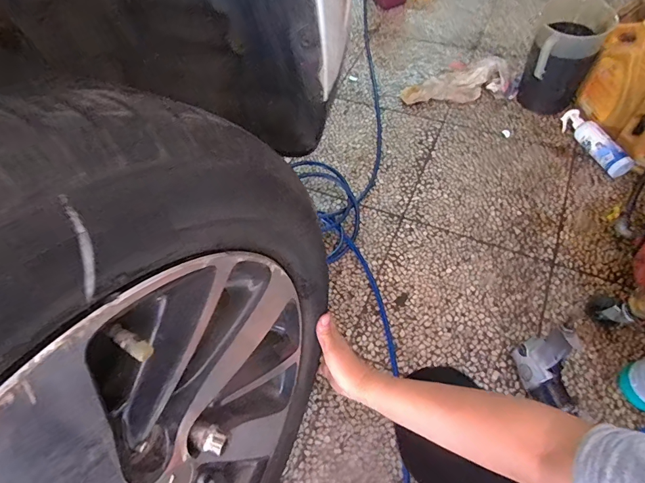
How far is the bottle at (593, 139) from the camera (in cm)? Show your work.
Endpoints: (564, 113), (626, 173)
True size: about 24.6 cm
Size in pixels = sqrt((626 - 564)^2 + (173 - 113)^2) = 86 px
Focal length: about 380 px
Depth = focal length * true size / size in pixels = 380 * 24.6 / 86 = 108.7 cm
